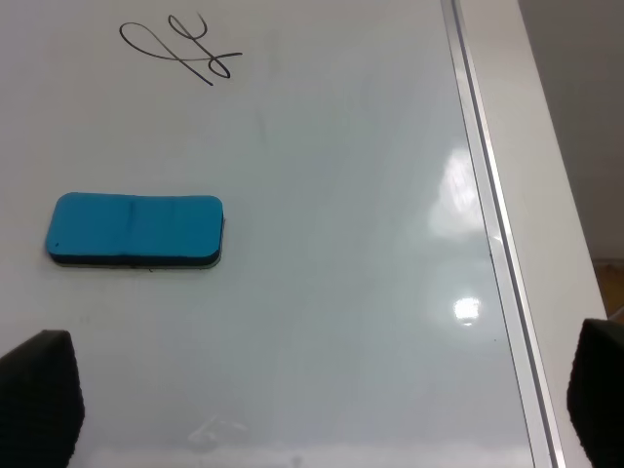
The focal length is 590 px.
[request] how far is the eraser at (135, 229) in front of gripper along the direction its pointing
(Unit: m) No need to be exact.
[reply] 0.25 m.
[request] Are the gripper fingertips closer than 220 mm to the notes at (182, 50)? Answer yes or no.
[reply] No.
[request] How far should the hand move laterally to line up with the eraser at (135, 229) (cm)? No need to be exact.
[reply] Left by 12 cm.
